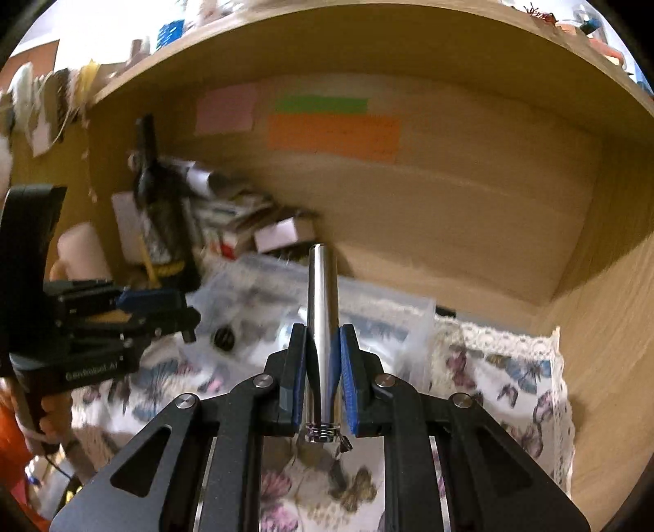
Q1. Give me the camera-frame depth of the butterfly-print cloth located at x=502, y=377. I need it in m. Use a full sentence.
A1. The butterfly-print cloth located at x=502, y=377 sits 0.246 meters from the camera.

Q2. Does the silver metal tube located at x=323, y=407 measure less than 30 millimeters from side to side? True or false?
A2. true

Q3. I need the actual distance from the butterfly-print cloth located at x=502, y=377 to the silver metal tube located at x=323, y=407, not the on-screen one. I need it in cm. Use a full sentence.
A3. The direct distance between the butterfly-print cloth located at x=502, y=377 and the silver metal tube located at x=323, y=407 works out to 29.9 centimeters.

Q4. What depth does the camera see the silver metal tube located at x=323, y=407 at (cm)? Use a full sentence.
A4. From the lens, the silver metal tube located at x=323, y=407 is about 9.0 centimeters away.

